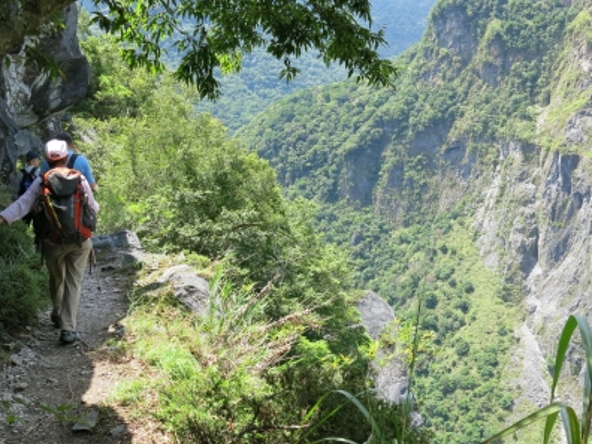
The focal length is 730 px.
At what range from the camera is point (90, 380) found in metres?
6.17

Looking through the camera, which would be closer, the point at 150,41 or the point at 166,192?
the point at 150,41

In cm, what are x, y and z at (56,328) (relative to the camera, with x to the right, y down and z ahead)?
(-248, 110, 737)

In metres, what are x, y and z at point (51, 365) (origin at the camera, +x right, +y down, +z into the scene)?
(-2.21, 1.30, 6.47)

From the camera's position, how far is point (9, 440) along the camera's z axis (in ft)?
16.3

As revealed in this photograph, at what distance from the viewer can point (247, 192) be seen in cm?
1686

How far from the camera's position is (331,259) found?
2682cm

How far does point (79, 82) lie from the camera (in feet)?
52.9

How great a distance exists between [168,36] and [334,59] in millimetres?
1395

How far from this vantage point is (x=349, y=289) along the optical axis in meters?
29.6

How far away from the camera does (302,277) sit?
16639mm

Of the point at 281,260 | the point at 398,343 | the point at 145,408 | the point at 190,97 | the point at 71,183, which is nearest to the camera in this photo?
the point at 145,408

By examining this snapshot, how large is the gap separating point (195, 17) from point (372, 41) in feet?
4.95

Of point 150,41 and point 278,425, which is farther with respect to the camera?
point 150,41

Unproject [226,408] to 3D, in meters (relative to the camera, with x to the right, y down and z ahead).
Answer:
(-0.44, 1.18, 4.62)

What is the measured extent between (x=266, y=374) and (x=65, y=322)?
8.61 ft

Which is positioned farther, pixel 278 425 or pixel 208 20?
pixel 208 20

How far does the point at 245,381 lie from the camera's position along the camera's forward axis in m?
5.09

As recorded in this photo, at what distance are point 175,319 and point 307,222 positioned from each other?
19.0 m

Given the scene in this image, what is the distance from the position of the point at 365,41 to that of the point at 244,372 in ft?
9.48

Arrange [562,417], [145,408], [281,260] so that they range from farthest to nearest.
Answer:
[281,260]
[145,408]
[562,417]

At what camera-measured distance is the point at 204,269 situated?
31.5 ft

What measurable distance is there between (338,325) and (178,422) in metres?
10.7
